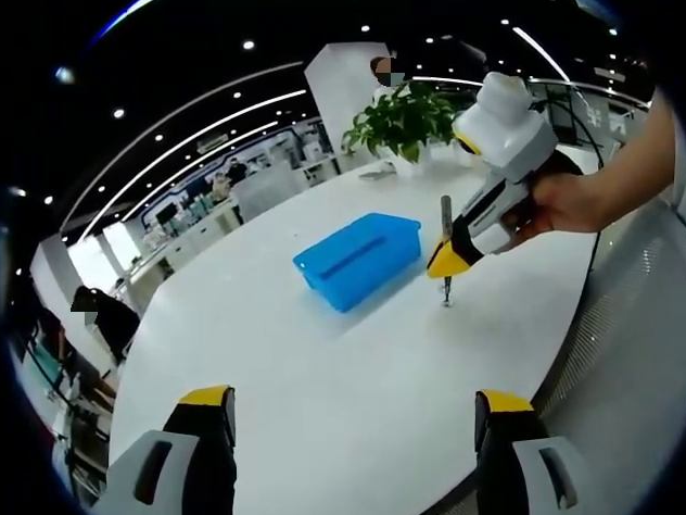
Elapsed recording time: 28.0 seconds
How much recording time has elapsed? The elapsed recording time is 28.0 seconds.
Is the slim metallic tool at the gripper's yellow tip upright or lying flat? Upright
the depth at the potted plant @ (405, 116)? About 567 millimetres.
I'm trying to figure out if the spot @ (445, 222) or the container @ (360, 256) is closer to the camera. Which? The spot @ (445, 222).
Camera-to-spot at (283, 176) range? About 1722 millimetres.
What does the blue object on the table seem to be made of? It seems to be made of plastic.
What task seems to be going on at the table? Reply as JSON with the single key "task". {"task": "using a hand-held gripper to pick up or place a thin metallic tool on the table"}
How far off is the spot at (459, 351) from whoever took this picture? About 187 millimetres.
